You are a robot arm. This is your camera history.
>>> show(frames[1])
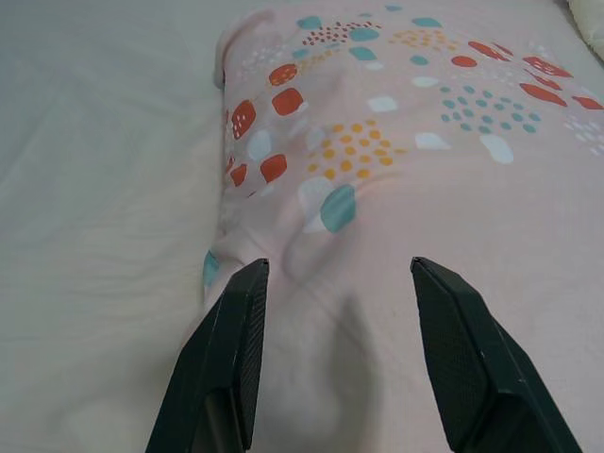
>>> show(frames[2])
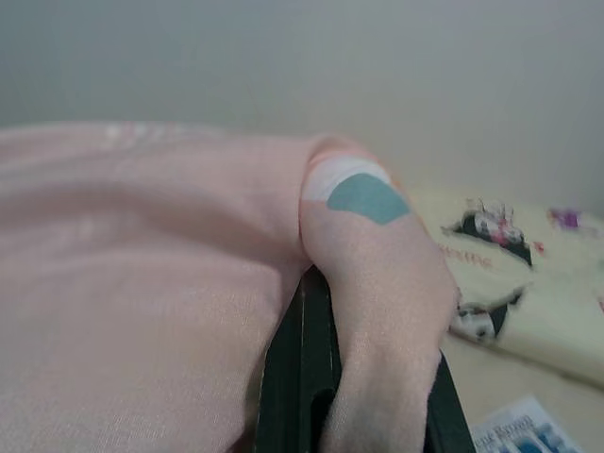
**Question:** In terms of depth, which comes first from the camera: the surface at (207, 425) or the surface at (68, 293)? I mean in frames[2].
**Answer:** The surface at (207, 425).

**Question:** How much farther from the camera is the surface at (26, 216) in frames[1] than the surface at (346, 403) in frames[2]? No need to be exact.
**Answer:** 32 cm.

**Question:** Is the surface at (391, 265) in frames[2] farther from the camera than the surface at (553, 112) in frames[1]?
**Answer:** No.

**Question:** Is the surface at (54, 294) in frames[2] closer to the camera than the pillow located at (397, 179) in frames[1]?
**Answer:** Yes.

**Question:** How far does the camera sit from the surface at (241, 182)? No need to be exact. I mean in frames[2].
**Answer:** About 11 cm.

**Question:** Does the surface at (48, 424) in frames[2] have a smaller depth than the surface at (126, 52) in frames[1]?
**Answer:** Yes.

